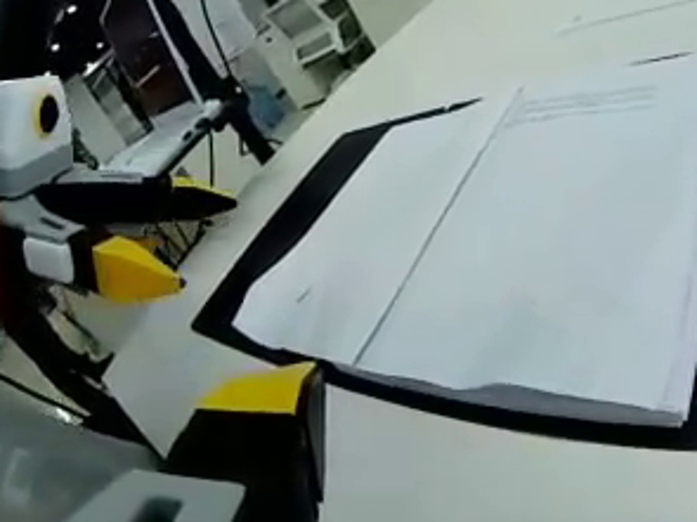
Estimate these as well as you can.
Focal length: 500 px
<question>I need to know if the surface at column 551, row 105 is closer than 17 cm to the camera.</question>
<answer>No.</answer>
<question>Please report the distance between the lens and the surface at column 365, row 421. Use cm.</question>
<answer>Approximately 27.9 cm.</answer>
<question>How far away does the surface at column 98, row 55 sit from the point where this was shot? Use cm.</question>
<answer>502.4 cm, roughly.</answer>
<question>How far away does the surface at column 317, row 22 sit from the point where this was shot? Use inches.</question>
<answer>Maybe 122.1 in.</answer>
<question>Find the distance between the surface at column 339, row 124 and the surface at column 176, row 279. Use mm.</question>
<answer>Straight line: 514 mm.</answer>
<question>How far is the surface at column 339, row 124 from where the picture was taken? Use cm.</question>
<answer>Roughly 70.3 cm.</answer>
